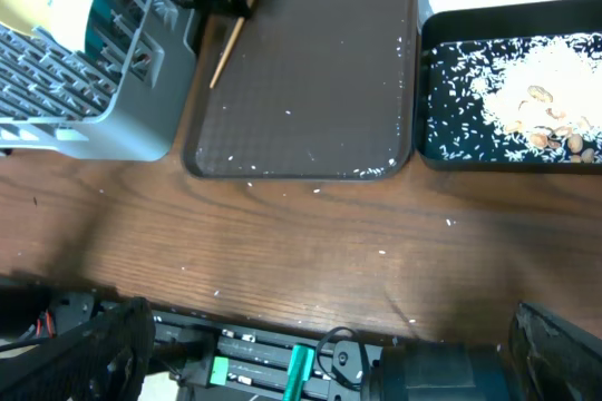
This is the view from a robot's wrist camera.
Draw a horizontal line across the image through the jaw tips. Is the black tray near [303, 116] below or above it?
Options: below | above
above

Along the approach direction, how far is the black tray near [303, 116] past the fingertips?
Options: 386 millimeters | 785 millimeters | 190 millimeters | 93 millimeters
386 millimeters

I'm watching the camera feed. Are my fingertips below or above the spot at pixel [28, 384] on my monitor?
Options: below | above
above

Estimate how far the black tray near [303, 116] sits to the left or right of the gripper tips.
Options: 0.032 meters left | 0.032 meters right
0.032 meters left

